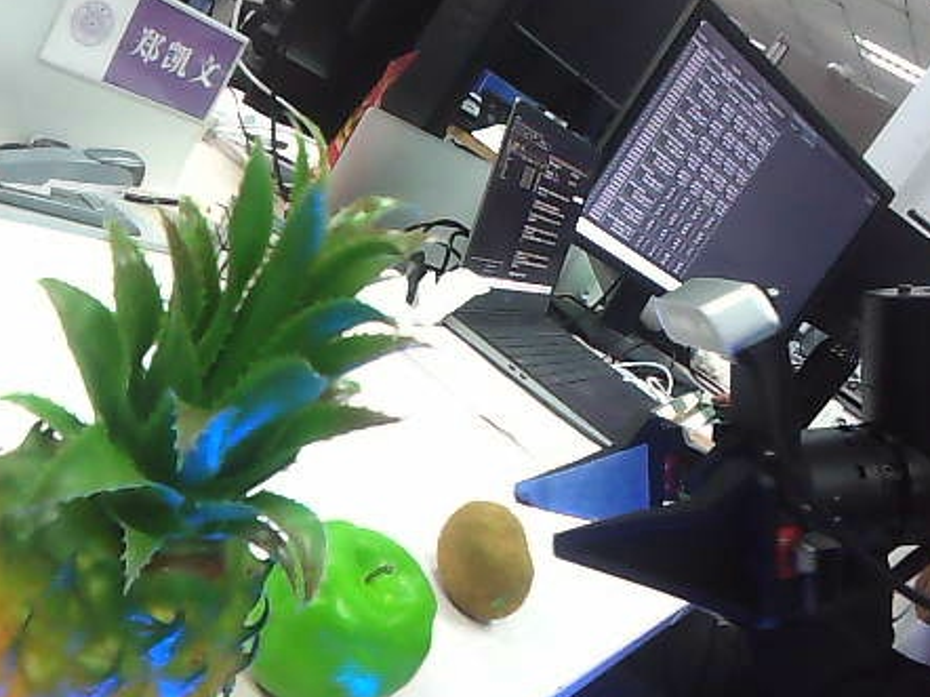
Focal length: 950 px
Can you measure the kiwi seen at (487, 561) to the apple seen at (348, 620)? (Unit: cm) 16.8
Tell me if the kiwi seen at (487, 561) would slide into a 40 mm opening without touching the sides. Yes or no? no
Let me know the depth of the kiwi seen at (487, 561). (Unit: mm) 537
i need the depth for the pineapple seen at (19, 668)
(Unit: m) 0.213
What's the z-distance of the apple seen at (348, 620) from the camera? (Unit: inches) 15.0
